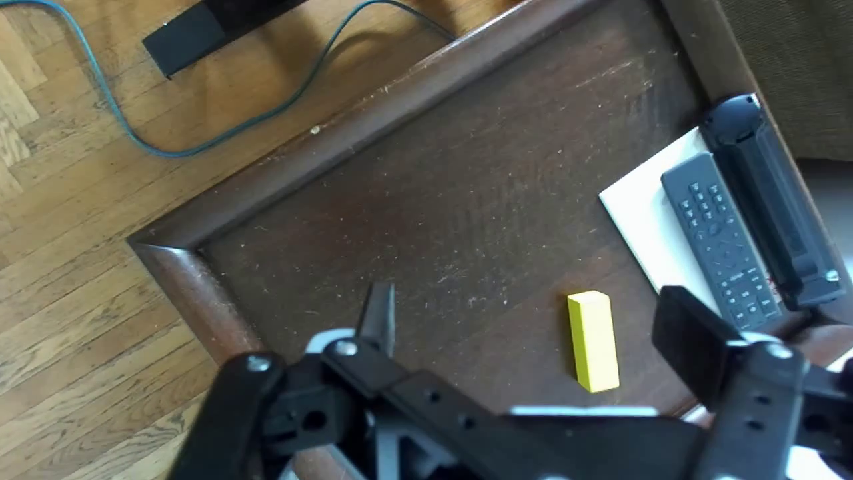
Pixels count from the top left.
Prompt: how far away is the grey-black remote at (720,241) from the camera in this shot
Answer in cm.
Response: 42.6

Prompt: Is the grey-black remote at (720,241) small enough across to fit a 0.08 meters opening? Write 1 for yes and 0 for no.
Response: 1

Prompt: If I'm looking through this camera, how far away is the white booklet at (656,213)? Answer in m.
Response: 0.442

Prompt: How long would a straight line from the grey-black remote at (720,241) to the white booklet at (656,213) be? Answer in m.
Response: 0.056

